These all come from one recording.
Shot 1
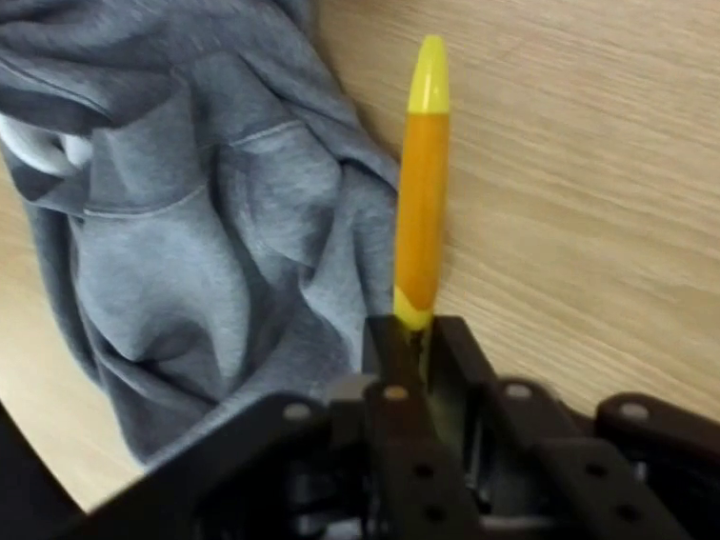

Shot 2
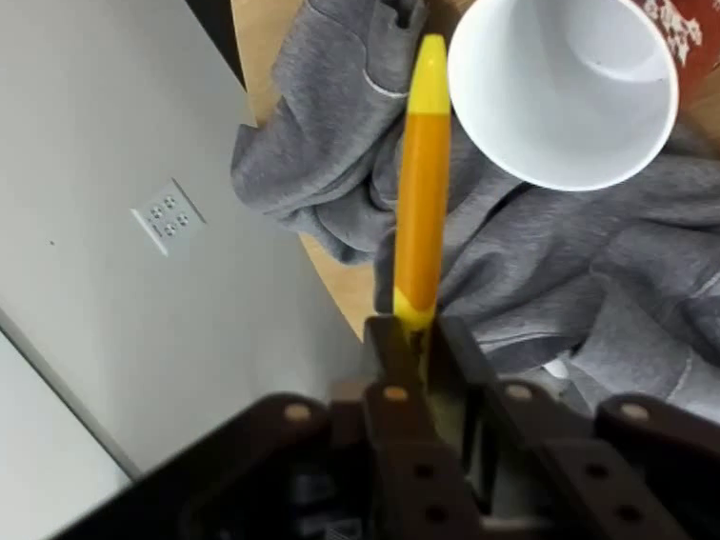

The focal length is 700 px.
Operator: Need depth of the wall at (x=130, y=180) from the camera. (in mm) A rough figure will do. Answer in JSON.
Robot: {"answer_mm": 1430}
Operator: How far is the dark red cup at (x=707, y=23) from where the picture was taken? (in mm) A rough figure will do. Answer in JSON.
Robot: {"answer_mm": 272}
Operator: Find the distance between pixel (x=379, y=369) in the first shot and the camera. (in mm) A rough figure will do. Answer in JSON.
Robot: {"answer_mm": 143}
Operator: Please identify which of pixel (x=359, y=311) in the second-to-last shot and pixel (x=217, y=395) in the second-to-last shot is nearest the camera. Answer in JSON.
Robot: {"answer": "pixel (x=359, y=311) in the second-to-last shot"}
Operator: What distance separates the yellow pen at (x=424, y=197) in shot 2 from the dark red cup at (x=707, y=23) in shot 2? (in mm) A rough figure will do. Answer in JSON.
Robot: {"answer_mm": 172}
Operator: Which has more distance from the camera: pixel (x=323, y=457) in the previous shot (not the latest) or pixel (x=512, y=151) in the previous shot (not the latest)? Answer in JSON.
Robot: {"answer": "pixel (x=512, y=151) in the previous shot (not the latest)"}
